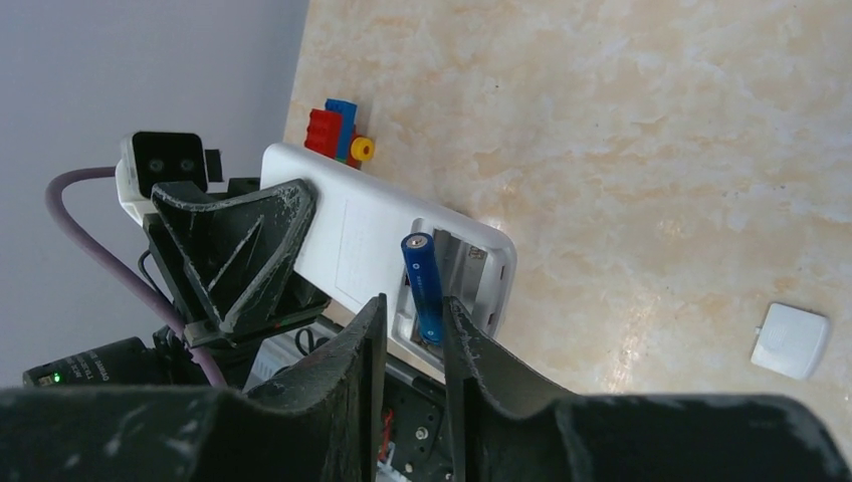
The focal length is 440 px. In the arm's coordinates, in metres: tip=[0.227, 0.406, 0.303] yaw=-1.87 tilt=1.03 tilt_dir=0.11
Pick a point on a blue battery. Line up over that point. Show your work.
Blue battery: at (424, 286)
Spot straight below the gripper: (414, 303)
Offset right in the picture ≈ 0.010 m
Offset up in the picture ≈ 0.006 m
Picture right, in the arm's axes = (cos(yaw), sin(yaw)) = (cos(-1.87), sin(-1.87)) = (-0.295, -0.956)
Picture up, in the arm's axes = (-sin(yaw), cos(yaw)) = (0.956, -0.295)
Move = offset right · picture right + offset up · picture up = 0.010 · (-0.295, -0.956) + 0.006 · (0.956, -0.295) = (0.003, -0.011) m
Target = tip + move = (0.227, 0.406) + (0.003, -0.011) = (0.230, 0.395) m
Length of the move = √(0.003² + (-0.011)²) = 0.011 m
Lined up to begin with (within 0.02 m)? 0.011 < 0.02, so yes
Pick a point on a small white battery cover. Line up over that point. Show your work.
Small white battery cover: at (792, 340)
Spot straight below the gripper: (414, 303)
Offset right in the picture ≈ 0.136 m
Offset up in the picture ≈ -0.043 m
Picture right, in the arm's axes = (cos(yaw), sin(yaw)) = (cos(-1.87), sin(-1.87)) = (-0.295, -0.956)
Picture up, in the arm's axes = (-sin(yaw), cos(yaw)) = (0.956, -0.295)
Move = offset right · picture right + offset up · picture up = 0.136 · (-0.295, -0.956) + (-0.043) · (0.956, -0.295) = (-0.081, -0.117) m
Target = tip + move = (0.227, 0.406) + (-0.081, -0.117) = (0.146, 0.289) m
Length of the move = √((-0.081)² + (-0.117)²) = 0.142 m
Lined up to begin with (within 0.02 m)? 0.142 ≥ 0.02, so no
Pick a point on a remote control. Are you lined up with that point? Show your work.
Remote control: at (352, 226)
Spot straight below the gripper: (414, 303)
Offset right in the picture ≈ -0.029 m
Offset up in the picture ≈ 0.028 m
Picture right, in the arm's axes = (cos(yaw), sin(yaw)) = (cos(-1.87), sin(-1.87)) = (-0.295, -0.956)
Picture up, in the arm's axes = (-sin(yaw), cos(yaw)) = (0.956, -0.295)
Move = offset right · picture right + offset up · picture up = -0.029 · (-0.295, -0.956) + 0.028 · (0.956, -0.295) = (0.035, 0.019) m
Target = tip + move = (0.227, 0.406) + (0.035, 0.019) = (0.262, 0.425) m
Length of the move = √(0.035² + 0.019²) = 0.040 m
Lined up (within 0.02 m)? 0.040 ≥ 0.02, so no
